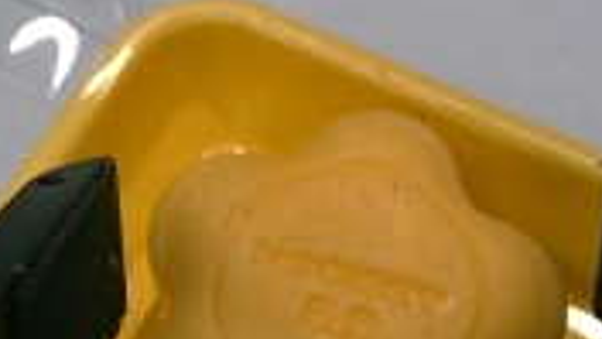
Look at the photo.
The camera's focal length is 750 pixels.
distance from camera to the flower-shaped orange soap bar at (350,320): 4.0 inches.
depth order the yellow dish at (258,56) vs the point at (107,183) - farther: The yellow dish at (258,56).
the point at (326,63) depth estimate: 5.2 inches.
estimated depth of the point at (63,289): 2.9 inches.
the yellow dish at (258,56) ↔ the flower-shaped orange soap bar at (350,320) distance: 2.2 inches.
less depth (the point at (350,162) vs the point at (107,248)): The point at (107,248).
